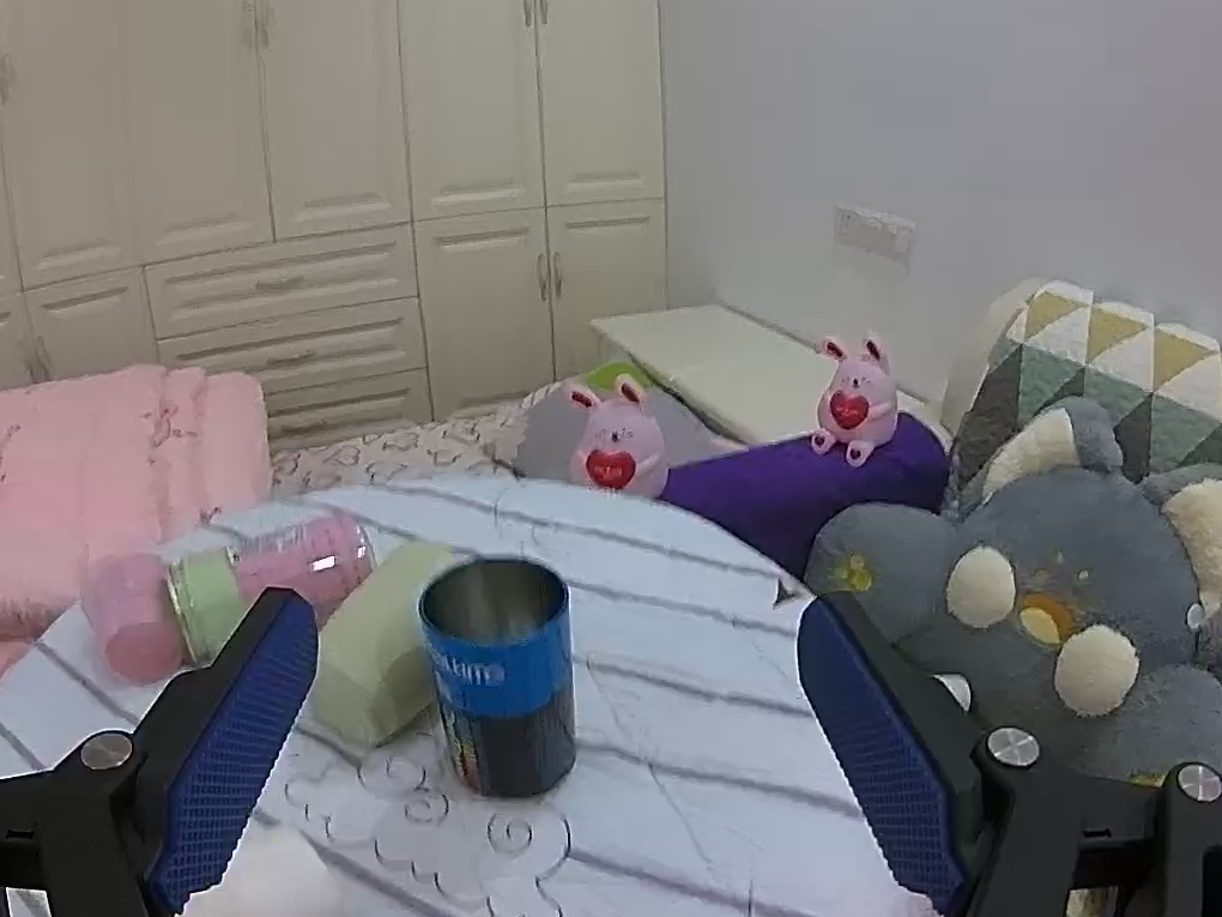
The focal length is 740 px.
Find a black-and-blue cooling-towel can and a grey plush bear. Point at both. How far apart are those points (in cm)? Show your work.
Black-and-blue cooling-towel can: at (509, 676), depth ≈ 28.9 cm
Grey plush bear: at (1076, 595), depth ≈ 60.4 cm
Difference across the image ≈ 56.1 cm
Depth difference = 60.4 - 28.9 = 31.5 cm
Total distance = sqrt(difference across the image^2 + depth difference^2) = sqrt(56.1^2 + 31.5^2) = 64.3 cm
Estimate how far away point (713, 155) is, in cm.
190.8
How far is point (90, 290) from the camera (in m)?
1.765
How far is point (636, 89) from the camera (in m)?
2.074
